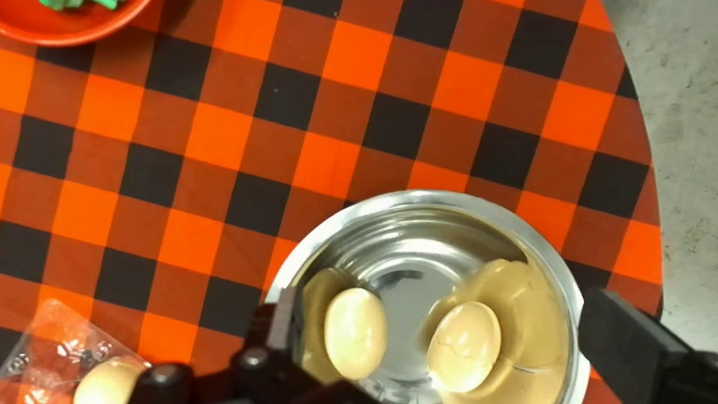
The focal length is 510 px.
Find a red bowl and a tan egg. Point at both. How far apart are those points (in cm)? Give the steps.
Red bowl: at (42, 29), depth ≈ 33.0 cm
Tan egg: at (354, 314), depth ≈ 35.2 cm
Difference in the image plane ≈ 27.8 cm
Depth difference = 35.2 − 33.0 = 2.2 cm
Distance = √(difference in the image plane² + depth difference²) = √(27.8² + 2.2²) = 27.9 cm
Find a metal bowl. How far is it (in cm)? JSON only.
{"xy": [409, 240], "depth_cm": 35.7}
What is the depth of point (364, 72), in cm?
36.0
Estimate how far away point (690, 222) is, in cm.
111.7
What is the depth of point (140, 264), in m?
0.380
